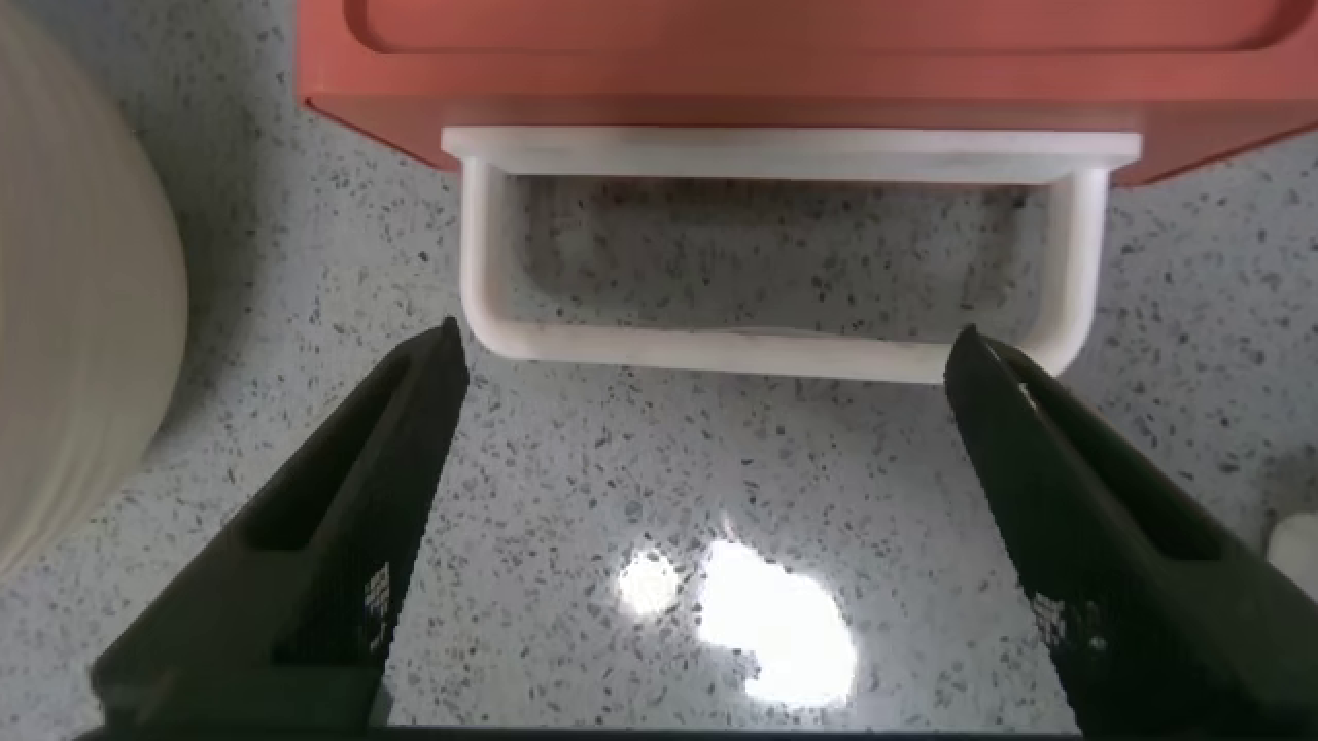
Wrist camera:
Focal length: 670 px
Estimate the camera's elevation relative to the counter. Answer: about 0.203 m
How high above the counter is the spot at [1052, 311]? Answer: about 0.043 m
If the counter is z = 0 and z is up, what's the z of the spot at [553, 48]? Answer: about 0.076 m
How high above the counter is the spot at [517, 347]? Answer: about 0.043 m
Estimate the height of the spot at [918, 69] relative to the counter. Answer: about 0.078 m
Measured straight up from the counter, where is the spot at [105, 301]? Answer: about 0.068 m
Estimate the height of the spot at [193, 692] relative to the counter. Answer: about 0.151 m
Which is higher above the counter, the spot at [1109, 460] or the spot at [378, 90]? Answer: the spot at [1109, 460]
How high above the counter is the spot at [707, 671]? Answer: about 0.000 m
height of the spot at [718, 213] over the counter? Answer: about 0.000 m
